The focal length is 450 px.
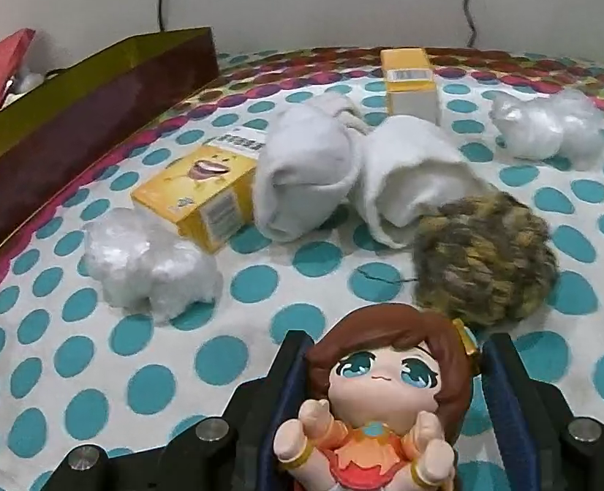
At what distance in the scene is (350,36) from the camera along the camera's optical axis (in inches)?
18.69

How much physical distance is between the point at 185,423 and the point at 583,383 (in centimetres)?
15.0

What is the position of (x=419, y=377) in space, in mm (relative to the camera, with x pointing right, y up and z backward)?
(26, -30, -97)

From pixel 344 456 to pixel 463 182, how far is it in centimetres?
15.1

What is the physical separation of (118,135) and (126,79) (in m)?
0.05

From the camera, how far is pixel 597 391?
131 mm

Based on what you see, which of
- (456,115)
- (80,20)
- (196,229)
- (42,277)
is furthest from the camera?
(80,20)

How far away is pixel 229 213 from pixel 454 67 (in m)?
0.28

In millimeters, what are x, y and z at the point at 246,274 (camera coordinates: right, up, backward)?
(-27, -14, -218)

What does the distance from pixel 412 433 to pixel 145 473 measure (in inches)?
2.10

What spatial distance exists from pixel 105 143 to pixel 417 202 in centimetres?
28.5

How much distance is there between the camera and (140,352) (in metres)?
0.19

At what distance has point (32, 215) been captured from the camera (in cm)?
30.8

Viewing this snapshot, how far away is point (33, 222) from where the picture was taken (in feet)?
0.99

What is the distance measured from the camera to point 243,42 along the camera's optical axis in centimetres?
52.4

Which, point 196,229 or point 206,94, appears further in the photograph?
point 206,94

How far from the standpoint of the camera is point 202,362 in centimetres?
18.2

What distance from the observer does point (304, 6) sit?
1.541ft

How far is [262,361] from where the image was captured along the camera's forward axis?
0.18 meters

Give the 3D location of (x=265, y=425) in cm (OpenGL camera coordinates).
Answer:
(-0.8, -3.4, -8.1)

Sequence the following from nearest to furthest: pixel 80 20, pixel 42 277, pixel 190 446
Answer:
pixel 190 446 → pixel 42 277 → pixel 80 20

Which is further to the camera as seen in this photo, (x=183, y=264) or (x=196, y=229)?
(x=196, y=229)

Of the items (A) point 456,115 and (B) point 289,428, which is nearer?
(B) point 289,428
